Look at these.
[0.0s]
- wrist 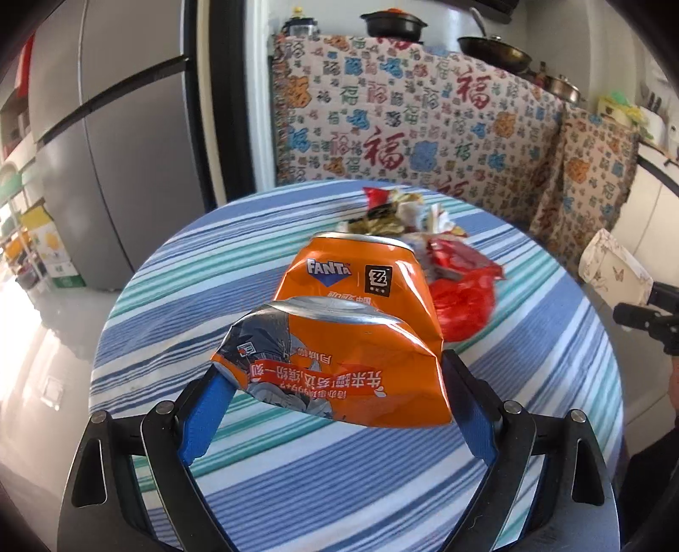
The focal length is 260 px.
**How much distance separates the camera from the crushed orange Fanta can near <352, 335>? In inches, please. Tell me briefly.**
The camera is 3.4 inches from the crushed orange Fanta can near <352, 335>.

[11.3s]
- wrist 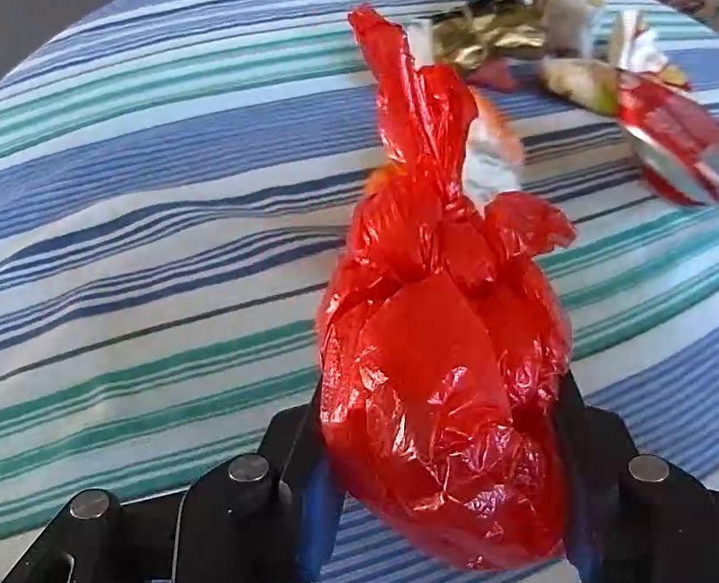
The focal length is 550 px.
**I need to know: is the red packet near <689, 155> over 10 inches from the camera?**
no

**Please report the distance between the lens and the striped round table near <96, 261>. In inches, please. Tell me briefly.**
7.9 inches or so.

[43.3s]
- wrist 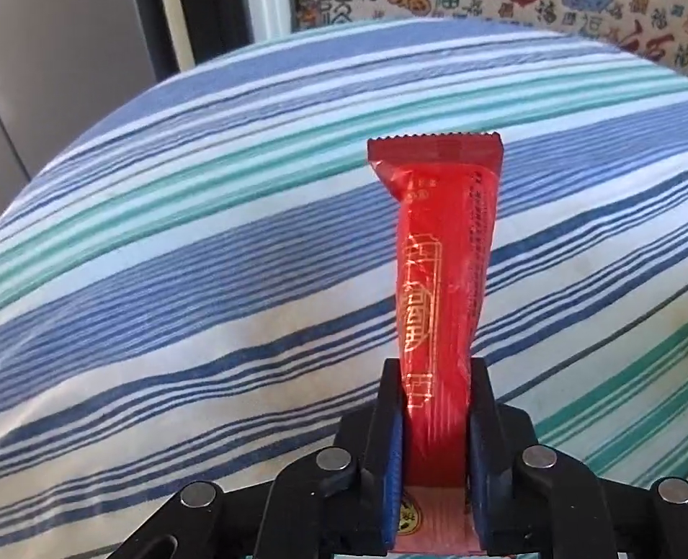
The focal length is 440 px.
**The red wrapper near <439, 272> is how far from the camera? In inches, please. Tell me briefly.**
It's 4.0 inches away.

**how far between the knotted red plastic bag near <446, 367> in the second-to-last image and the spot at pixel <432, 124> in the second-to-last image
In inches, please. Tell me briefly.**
It's about 2.6 inches.

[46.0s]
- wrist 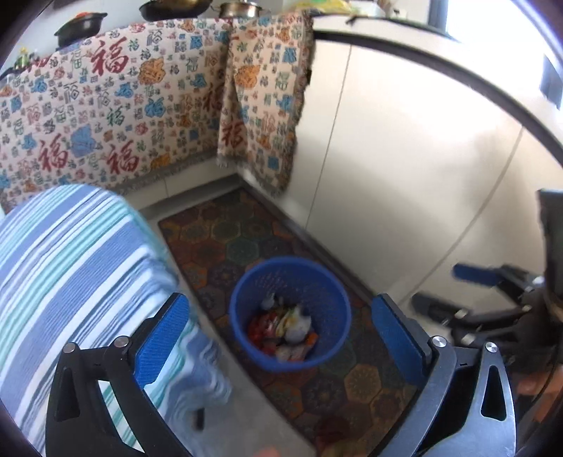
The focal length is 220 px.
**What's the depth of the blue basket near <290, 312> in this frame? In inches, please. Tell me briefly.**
22.4 inches.

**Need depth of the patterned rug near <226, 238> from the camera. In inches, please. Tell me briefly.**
Its depth is about 33.8 inches.

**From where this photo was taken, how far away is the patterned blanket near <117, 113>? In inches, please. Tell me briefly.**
16.8 inches from the camera.

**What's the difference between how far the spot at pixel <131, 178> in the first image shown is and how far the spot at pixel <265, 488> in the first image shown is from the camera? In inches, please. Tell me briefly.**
20.5 inches, approximately.

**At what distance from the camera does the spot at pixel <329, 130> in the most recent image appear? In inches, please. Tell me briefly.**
It's 20.7 inches away.

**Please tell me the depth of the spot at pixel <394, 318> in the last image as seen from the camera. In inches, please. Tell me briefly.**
Close to 3.0 inches.

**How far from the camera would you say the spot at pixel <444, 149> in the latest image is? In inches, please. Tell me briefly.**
About 12.4 inches.

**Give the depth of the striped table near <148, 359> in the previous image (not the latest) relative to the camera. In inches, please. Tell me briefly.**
5.9 inches or so.

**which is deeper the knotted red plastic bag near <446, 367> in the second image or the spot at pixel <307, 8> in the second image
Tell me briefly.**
The spot at pixel <307, 8> in the second image, it's more distant.

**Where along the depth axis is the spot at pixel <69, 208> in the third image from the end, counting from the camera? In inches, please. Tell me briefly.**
It's about 8.4 inches away.

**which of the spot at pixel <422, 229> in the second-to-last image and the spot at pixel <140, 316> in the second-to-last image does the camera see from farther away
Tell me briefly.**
That would be the spot at pixel <140, 316> in the second-to-last image.

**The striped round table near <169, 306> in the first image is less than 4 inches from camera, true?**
no

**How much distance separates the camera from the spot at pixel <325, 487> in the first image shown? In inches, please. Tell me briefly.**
It's roughly 5.3 inches from the lens.

